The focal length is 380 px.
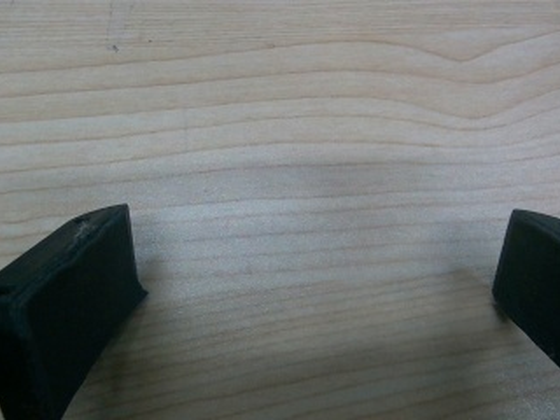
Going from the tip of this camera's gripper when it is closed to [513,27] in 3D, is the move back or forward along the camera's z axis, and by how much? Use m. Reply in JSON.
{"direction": "forward", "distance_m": 0.025}

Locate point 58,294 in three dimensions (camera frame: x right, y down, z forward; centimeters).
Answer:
(-3.6, 1.4, 6.2)

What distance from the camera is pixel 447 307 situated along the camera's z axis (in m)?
0.096

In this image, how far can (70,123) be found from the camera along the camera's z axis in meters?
0.119

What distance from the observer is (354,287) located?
9.8 cm

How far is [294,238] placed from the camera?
103 mm

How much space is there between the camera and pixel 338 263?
100 mm

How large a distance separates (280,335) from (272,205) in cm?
3.5

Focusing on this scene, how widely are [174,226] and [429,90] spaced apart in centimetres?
9.3

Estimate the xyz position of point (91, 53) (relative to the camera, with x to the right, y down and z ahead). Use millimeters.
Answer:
(-65, -54, 131)

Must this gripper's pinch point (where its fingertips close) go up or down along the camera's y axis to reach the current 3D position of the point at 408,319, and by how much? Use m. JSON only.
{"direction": "down", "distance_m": 0.020}

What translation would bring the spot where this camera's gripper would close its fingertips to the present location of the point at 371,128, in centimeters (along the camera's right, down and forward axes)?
(1.9, -3.3, 0.6)

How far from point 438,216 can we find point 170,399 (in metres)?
0.083

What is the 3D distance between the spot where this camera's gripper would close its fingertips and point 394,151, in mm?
36

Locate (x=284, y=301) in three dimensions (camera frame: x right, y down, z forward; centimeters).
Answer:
(0.1, 2.3, 9.6)

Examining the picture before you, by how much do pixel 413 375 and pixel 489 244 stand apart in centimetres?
4.1

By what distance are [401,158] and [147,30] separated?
0.328 ft

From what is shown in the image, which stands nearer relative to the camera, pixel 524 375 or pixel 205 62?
pixel 524 375

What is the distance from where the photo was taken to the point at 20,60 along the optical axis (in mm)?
130

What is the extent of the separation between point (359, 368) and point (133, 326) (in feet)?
0.182

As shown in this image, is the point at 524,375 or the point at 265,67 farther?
the point at 265,67

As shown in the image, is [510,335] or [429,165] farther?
[429,165]

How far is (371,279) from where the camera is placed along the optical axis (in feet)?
0.324

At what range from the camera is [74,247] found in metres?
0.067

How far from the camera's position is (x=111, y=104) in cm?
12.2
